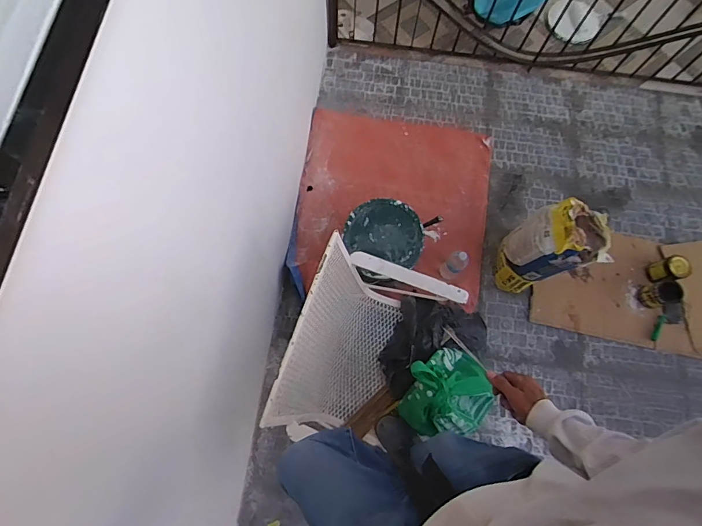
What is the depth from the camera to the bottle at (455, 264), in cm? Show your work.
Edges: (466, 252), (442, 278)
Physical size across the view ≈ 14.6 cm
Size in pixels = √((466 − 442)² + (278 − 252)²) = 35 px
Focal length ≈ 410 px
Distance from the camera = focal length × physical size / size in pixels = 410 × 14.6 / 35 = 171.0 cm
